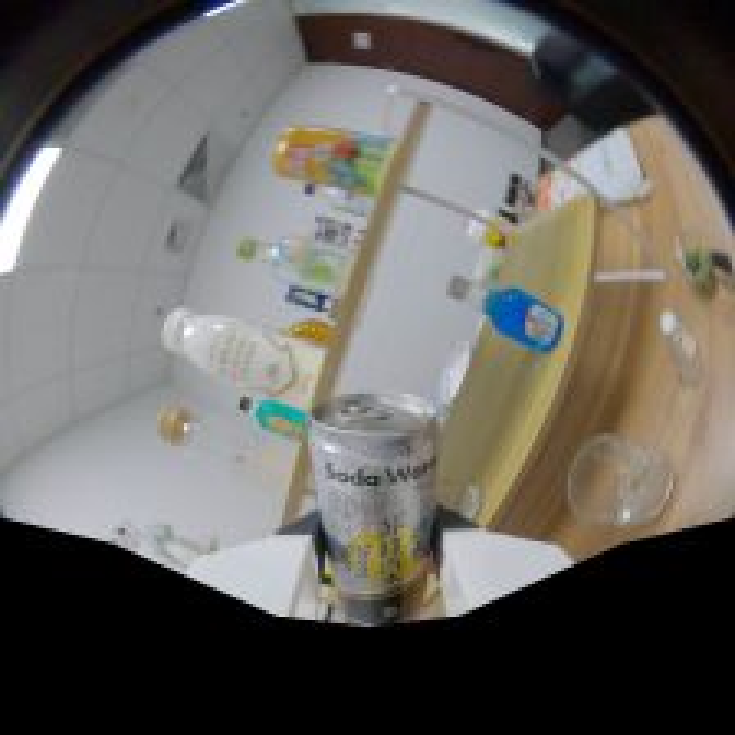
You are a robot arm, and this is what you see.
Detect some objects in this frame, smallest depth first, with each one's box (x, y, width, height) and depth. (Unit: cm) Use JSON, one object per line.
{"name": "orange snack canister", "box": [276, 125, 118, 72], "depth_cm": 16.8}
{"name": "wooden shelf", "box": [282, 102, 148, 423], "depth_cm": 17.3}
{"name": "clear bottle with green cap", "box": [236, 233, 118, 66], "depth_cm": 18.9}
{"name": "blue liquid bottle", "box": [446, 276, 118, 75], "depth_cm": 19.1}
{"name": "white plastic bottle", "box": [161, 308, 164, 102], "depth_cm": 19.6}
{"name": "small clear bottle", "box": [158, 404, 98, 75], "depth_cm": 22.1}
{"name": "wooden shelf", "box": [440, 197, 157, 328], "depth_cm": 25.4}
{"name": "white plastic bottle", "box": [305, 184, 69, 33], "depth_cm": 27.2}
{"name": "teal bottle", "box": [240, 397, 68, 43], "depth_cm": 32.6}

